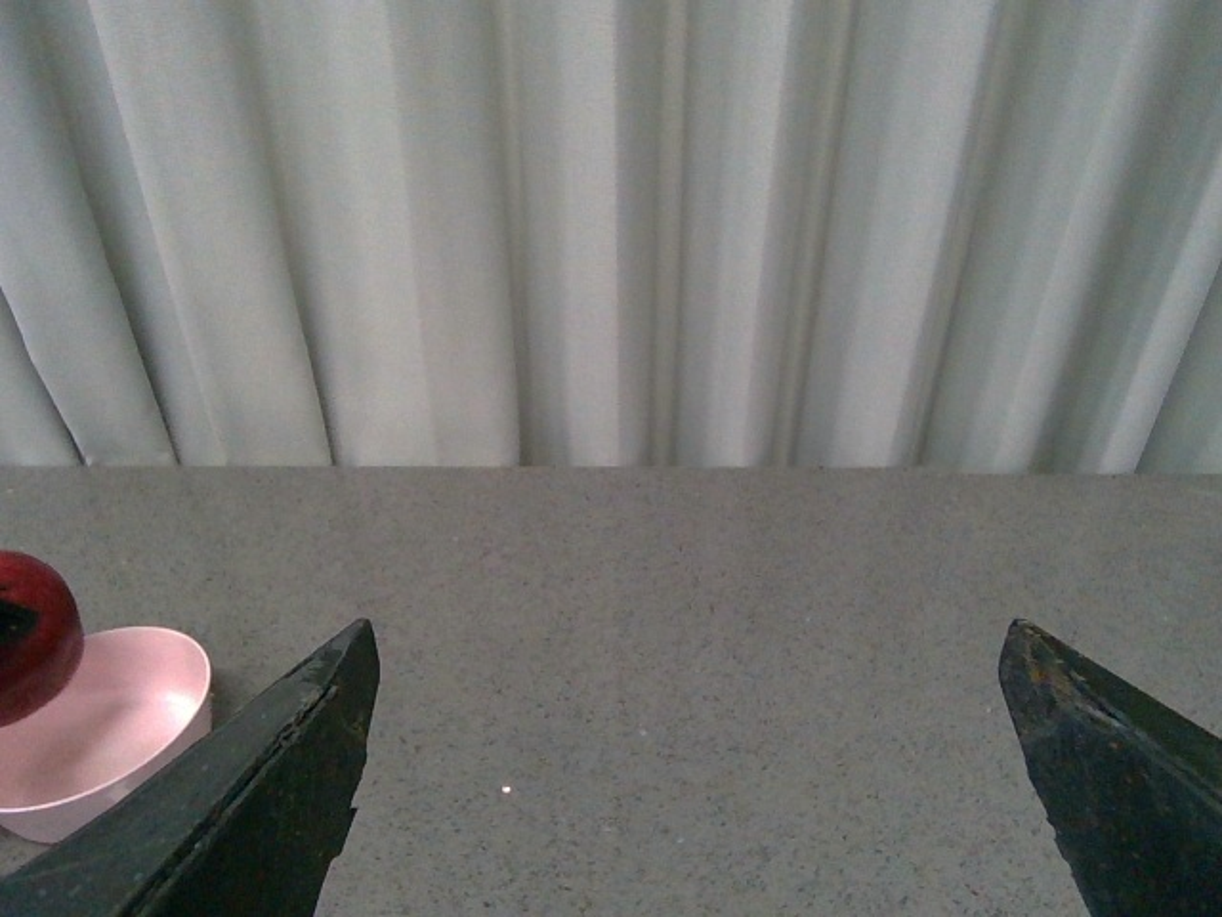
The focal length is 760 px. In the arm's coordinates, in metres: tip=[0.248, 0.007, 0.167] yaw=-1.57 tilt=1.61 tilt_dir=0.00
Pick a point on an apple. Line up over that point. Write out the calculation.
Apple: at (44, 660)
Where the gripper would land: below the image
Offset right in the image: about -0.274 m
Offset up in the image: about 0.189 m
Image right, in the arm's axes = (cos(yaw), sin(yaw)) = (cos(-1.57), sin(-1.57)) = (0.001, -1.000)
Image up, in the arm's axes = (-sin(yaw), cos(yaw)) = (1.000, 0.001)
Move = offset right * image right + offset up * image up = -0.274 * (0.001, -1.000) + 0.189 * (1.000, 0.001) = (0.189, 0.274) m
New position = tip + move = (0.248, 0.007) + (0.189, 0.274) = (0.437, 0.281) m
Length of the move = sqrt(0.189^2 + 0.274^2) = 0.333 m
Already lined up (within 0.02 m)? 0.333 >= 0.02, so no
